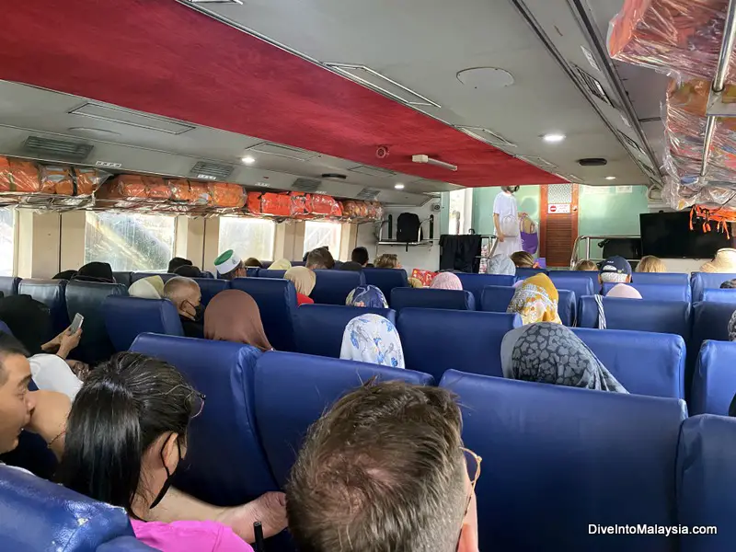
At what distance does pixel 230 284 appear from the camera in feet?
13.3

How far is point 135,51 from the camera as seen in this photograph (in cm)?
268

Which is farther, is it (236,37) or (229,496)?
(236,37)

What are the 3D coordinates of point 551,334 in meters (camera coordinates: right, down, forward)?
(0.57, 0.18, 1.58)

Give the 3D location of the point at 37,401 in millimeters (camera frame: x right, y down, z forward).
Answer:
(-969, 368, 1504)

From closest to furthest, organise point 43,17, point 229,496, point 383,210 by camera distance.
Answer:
point 229,496 → point 43,17 → point 383,210

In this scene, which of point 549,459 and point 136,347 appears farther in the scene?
point 136,347

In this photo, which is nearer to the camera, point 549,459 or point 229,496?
point 549,459

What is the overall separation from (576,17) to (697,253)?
29.9 feet

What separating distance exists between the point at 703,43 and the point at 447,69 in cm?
163

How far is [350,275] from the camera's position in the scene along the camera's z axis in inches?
191

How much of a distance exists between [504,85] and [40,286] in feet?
12.3

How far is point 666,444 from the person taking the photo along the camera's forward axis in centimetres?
112

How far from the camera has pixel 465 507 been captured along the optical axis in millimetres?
677

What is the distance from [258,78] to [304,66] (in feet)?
1.27

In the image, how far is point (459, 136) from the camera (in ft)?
16.5

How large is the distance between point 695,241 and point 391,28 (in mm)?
9260

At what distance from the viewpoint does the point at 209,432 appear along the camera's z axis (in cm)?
173

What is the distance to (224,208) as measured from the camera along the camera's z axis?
23.7 ft

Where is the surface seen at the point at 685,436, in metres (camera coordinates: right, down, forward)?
(0.65, 0.33, 1.06)

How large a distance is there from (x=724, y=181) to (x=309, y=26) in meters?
3.52

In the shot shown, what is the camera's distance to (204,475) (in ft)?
5.80

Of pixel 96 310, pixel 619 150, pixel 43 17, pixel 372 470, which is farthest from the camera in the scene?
pixel 619 150
